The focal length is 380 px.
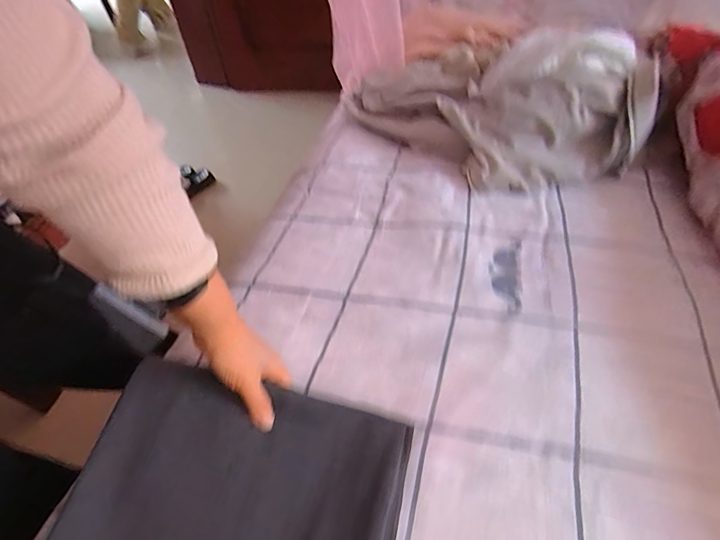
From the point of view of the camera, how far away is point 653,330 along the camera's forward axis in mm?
480

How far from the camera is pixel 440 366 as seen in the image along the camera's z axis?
0.451 m

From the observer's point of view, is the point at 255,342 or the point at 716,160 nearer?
the point at 255,342

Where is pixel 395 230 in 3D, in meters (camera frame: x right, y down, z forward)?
(0.057, -0.063, 0.613)

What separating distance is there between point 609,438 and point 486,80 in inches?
23.15

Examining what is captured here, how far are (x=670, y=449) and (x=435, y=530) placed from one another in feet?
0.837

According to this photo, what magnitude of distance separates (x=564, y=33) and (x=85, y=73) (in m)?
0.683

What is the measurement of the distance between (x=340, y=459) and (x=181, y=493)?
0.153m

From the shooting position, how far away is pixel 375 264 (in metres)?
0.566

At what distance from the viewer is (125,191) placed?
0.889 ft

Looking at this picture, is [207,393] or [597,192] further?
[597,192]

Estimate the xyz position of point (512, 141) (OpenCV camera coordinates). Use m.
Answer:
(0.253, -0.213, 0.634)

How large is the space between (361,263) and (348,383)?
18.9 centimetres

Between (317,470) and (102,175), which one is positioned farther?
(317,470)

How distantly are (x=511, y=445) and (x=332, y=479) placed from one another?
7.23 inches

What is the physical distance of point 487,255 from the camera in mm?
552

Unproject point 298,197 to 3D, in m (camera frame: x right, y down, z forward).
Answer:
(-0.113, -0.134, 0.706)

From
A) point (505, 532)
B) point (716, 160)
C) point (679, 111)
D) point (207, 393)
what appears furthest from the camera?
point (679, 111)

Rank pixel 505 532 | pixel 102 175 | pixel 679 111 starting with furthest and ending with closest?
1. pixel 679 111
2. pixel 505 532
3. pixel 102 175

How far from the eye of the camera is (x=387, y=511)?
332 mm

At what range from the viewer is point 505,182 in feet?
2.101

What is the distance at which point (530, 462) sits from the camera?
37.9 cm

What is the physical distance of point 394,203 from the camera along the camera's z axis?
0.646 metres
